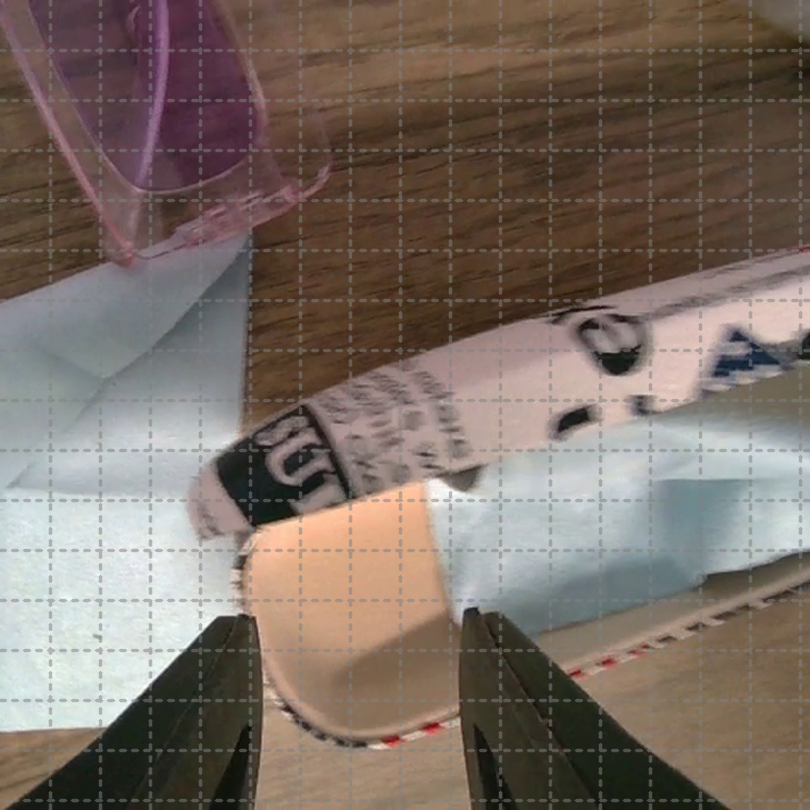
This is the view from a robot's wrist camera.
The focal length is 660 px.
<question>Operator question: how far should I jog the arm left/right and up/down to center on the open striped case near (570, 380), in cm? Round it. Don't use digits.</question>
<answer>Right by three centimetres; up by four centimetres.</answer>
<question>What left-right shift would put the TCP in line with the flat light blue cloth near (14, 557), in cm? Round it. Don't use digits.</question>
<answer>Left by eight centimetres.</answer>
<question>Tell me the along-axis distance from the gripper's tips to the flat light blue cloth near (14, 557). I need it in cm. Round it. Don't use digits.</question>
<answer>Five centimetres.</answer>
